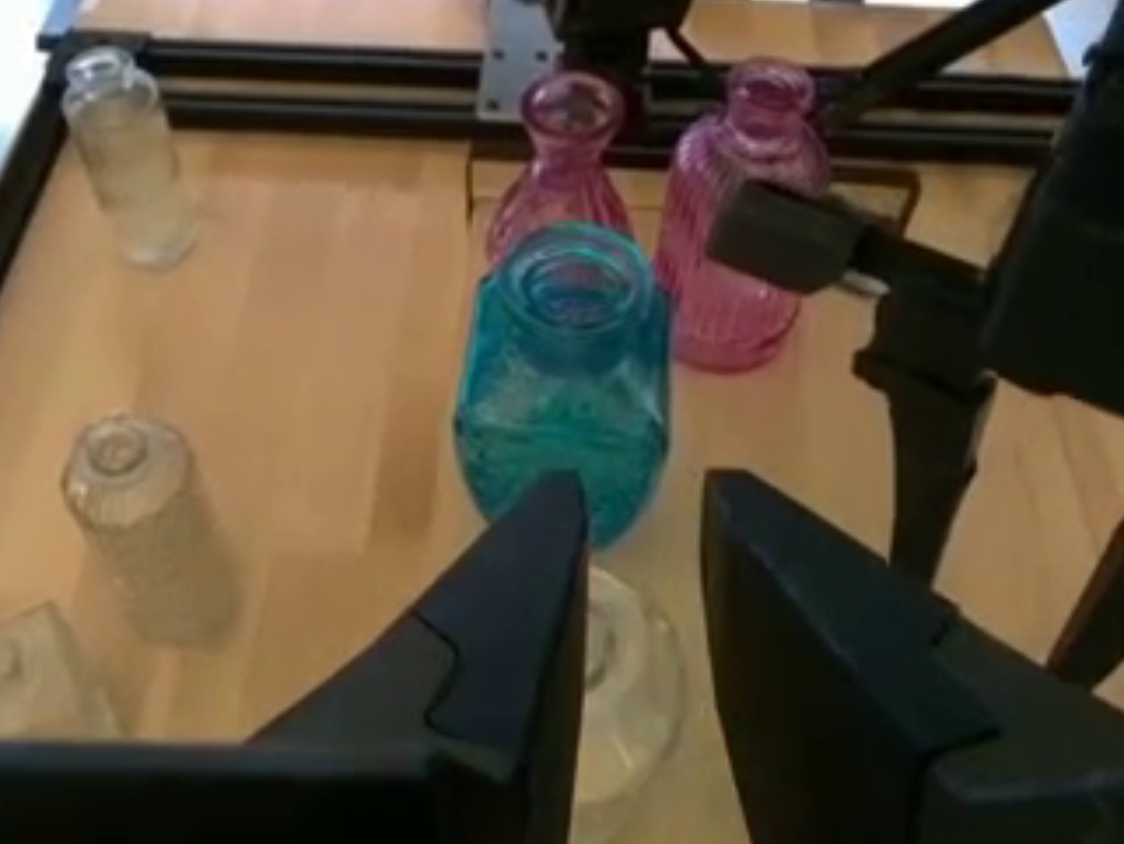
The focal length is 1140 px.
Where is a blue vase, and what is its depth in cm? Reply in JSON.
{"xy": [565, 379], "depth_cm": 33.7}
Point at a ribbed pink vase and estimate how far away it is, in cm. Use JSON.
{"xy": [751, 141], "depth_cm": 40.6}
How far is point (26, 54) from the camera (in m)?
2.13
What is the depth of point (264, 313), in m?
0.67
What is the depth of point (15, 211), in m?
0.70
